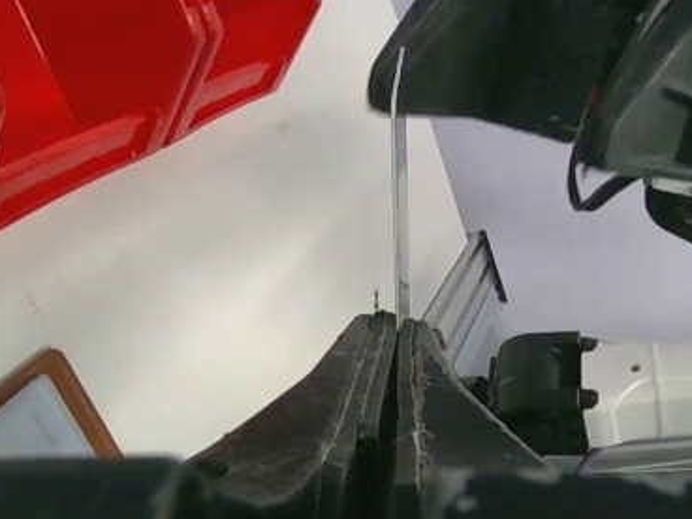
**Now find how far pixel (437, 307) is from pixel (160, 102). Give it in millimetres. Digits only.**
414

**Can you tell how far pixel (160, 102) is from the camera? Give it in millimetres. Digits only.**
322

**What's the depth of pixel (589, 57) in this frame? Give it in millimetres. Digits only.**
232

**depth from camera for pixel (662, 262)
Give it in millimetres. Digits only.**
768

